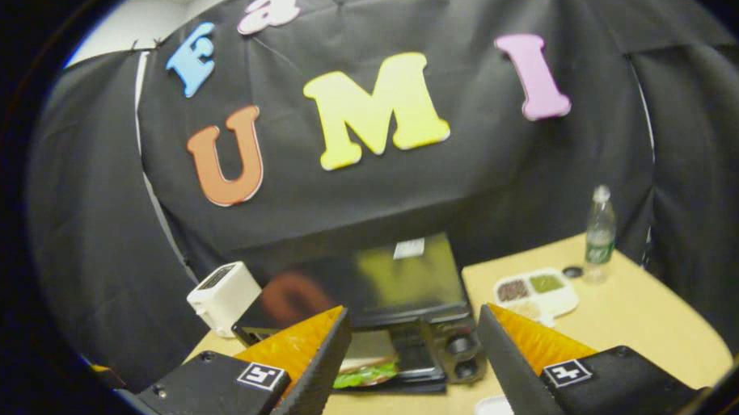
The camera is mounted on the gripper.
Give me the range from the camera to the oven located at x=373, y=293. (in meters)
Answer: 0.337 m
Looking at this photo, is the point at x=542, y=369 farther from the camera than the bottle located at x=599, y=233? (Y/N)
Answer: N
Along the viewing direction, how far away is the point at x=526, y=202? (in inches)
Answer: 24.4 in
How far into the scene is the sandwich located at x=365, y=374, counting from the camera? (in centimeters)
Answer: 33.0 cm
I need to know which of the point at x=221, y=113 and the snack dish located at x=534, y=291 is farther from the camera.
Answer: the point at x=221, y=113
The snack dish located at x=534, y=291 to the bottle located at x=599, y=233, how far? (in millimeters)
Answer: 188 mm
